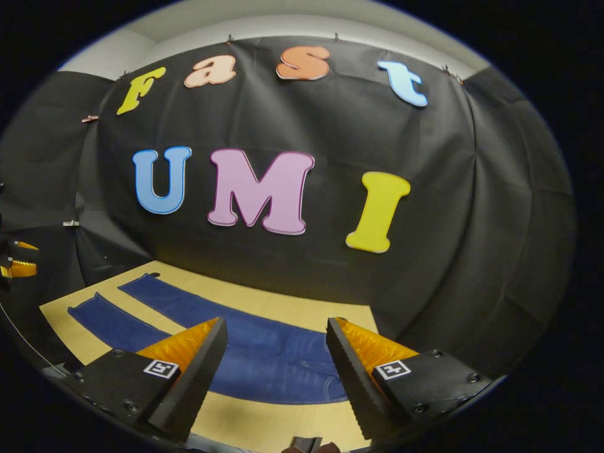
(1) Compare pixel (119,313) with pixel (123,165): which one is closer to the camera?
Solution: Pixel (119,313).
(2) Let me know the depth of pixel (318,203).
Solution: Approximately 72.5 cm.
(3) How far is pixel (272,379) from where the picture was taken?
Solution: Approximately 36.0 cm.
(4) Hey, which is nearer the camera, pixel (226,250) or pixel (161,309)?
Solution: Pixel (161,309).
